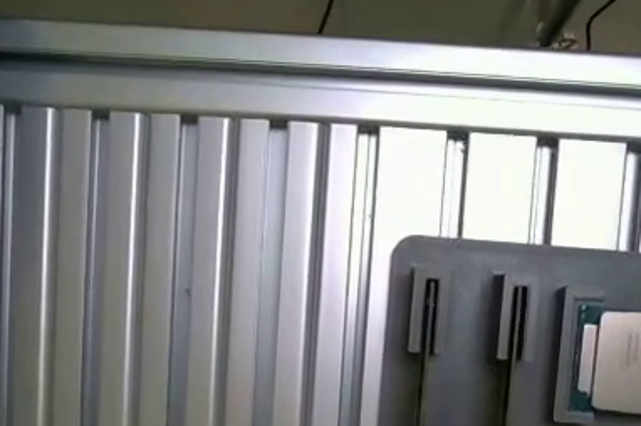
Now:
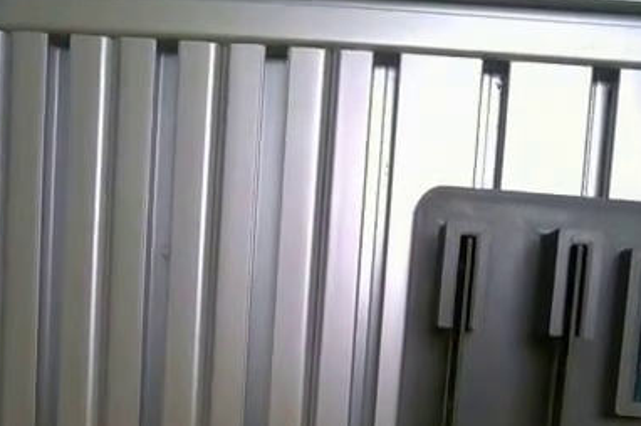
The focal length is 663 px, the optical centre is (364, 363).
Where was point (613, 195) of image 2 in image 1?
[553, 241]
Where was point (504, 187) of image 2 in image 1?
[464, 235]
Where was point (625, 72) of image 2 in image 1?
[563, 141]
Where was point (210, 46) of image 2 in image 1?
[224, 120]
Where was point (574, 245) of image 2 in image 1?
[516, 287]
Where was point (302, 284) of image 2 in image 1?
[300, 314]
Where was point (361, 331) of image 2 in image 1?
[348, 354]
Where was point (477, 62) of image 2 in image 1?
[442, 133]
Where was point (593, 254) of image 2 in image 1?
[531, 293]
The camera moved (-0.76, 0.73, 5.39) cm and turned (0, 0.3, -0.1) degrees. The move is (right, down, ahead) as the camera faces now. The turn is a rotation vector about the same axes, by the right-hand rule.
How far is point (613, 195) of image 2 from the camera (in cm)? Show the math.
Same point in image 1: (553, 241)
Lens distortion: small
Corrected for the turn = (553, 241) rotated by (0, -0.3, 0.1) degrees = (549, 242)
Parallax in x = 549 − 613 = -64 px
Pixels from centre = 549 − 364 = 185 px
Depth = (focal length × move right − pixels from centre × move ahead) ÷ parallax = (663 × (-0.76) − 185 × 5.39) ÷ (-64) = (-503.88 − 997.15) ÷ (-64) = -1501.03 ÷ (-64) = 23.5 cm
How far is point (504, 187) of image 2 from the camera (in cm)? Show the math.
Same point in image 1: (464, 235)
Lens distortion: small
Corrected for the turn = (464, 235) rotated by (0, -0.3, 0.1) degrees = (461, 235)
Parallax in y = 235 − 187 = 48 px
Pixels from centre = 235 − 363 = -128 px
Depth = (focal length × move down − pixels from centre × move ahead) ÷ parallax = (663 × 0.73 − (-128) × 5.39) ÷ 48 = (483.99 − (-689.92)) ÷ 48 = 1173.91 ÷ 48 = 24.5 cm
